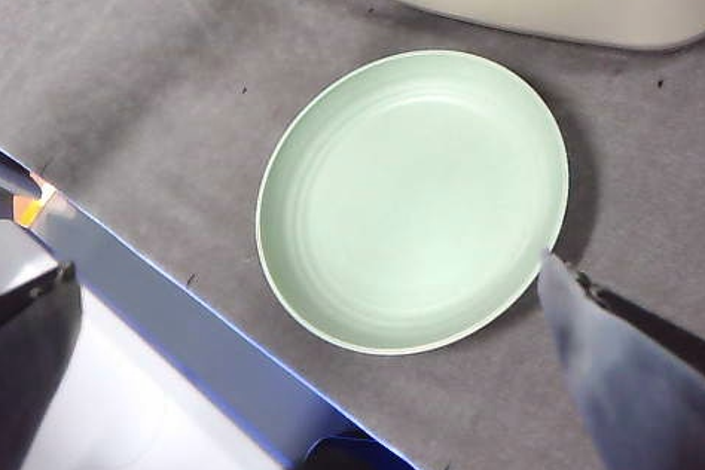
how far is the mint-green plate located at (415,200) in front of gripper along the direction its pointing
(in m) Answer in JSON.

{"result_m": 0.262}

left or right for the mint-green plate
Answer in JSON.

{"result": "right"}

